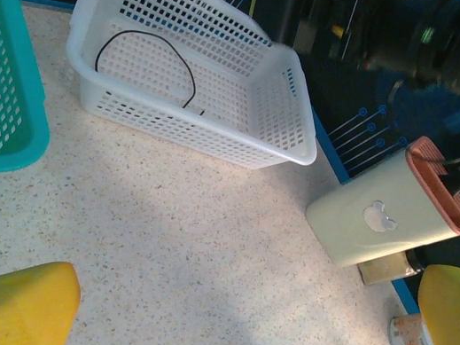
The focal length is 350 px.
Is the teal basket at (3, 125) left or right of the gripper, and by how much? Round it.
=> left: 9 in
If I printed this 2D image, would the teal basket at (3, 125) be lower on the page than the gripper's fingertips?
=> no
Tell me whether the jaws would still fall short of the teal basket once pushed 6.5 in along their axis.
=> yes
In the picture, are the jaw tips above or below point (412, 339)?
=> above
